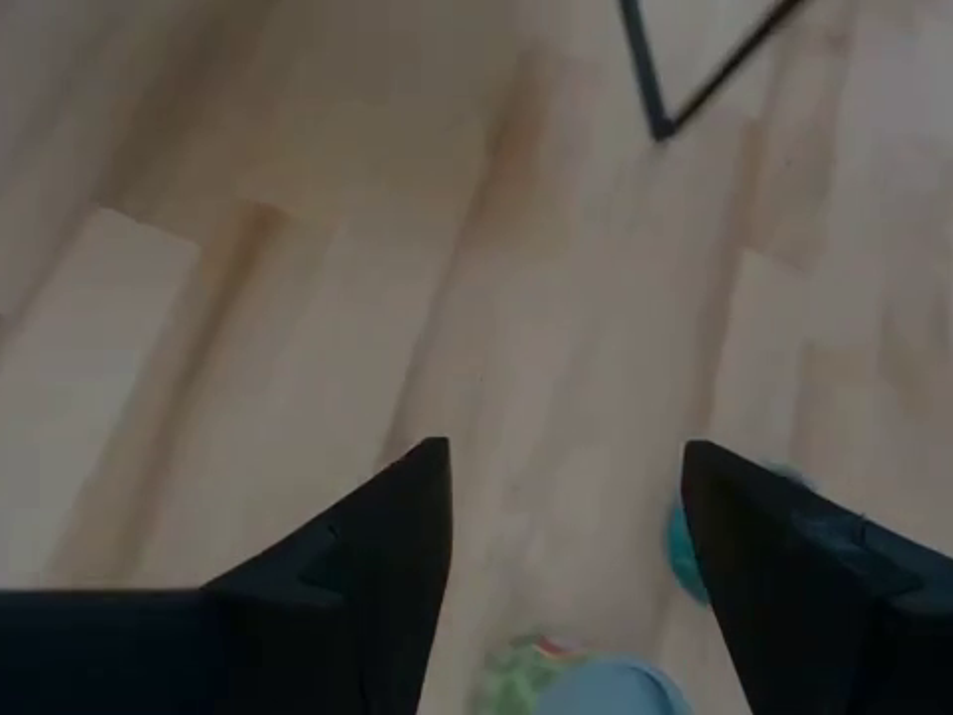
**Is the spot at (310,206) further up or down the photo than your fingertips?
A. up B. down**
A.

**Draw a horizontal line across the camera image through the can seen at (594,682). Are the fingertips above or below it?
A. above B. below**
A.

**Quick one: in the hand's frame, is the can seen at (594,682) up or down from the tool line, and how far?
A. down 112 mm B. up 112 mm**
A.

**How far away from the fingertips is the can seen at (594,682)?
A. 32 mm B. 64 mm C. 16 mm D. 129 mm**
D.

